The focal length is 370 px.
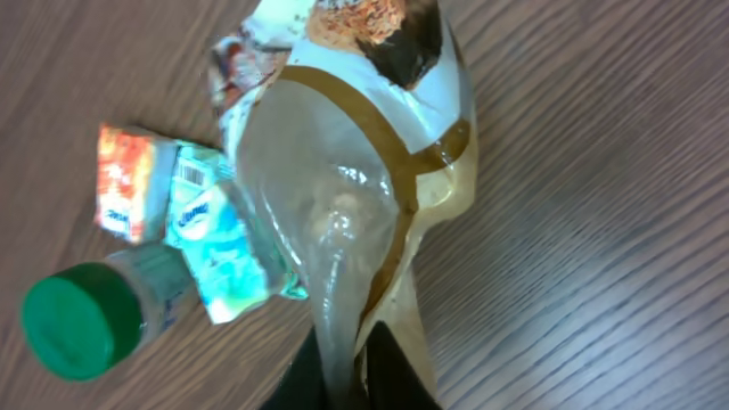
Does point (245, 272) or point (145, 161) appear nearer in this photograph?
point (245, 272)

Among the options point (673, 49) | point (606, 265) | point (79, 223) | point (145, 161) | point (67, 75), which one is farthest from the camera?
point (79, 223)

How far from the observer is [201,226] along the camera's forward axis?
21.2 centimetres

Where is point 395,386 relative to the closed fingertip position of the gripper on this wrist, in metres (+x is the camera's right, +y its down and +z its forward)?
(0.006, -0.004, -0.032)

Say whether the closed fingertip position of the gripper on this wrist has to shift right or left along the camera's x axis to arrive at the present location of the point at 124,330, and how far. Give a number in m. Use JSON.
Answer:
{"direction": "left", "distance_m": 0.138}

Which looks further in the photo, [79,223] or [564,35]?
[79,223]

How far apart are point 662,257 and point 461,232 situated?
11.0 centimetres

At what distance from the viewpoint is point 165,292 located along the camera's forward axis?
24.5 cm

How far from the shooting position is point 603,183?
0.674 feet

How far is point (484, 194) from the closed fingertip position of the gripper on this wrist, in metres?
0.153

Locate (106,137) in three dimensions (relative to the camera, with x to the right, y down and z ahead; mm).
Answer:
(-173, -45, 248)

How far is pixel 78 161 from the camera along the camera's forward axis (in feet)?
0.957

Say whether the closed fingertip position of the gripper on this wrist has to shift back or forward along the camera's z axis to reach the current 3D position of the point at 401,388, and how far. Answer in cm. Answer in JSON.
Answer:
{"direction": "back", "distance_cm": 3.3}

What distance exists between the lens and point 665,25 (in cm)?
18.5

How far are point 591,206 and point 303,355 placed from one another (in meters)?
0.199

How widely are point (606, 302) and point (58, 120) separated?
41.0 centimetres

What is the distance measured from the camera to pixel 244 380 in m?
0.295

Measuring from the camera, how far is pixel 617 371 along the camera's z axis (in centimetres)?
22.3

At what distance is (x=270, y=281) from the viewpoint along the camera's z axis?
205mm

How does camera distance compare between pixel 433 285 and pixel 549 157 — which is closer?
pixel 549 157

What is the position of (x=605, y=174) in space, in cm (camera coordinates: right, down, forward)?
(13.6, -1.6, 20.4)

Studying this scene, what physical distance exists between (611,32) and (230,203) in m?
0.223

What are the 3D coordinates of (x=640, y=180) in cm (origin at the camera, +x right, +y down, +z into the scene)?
(15.3, -1.2, 20.1)

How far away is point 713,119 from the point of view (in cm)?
18.8

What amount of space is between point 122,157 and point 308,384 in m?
0.244

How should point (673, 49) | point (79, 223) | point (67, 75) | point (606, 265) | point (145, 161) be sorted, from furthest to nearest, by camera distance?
point (79, 223)
point (67, 75)
point (145, 161)
point (606, 265)
point (673, 49)

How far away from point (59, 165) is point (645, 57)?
40.9 cm
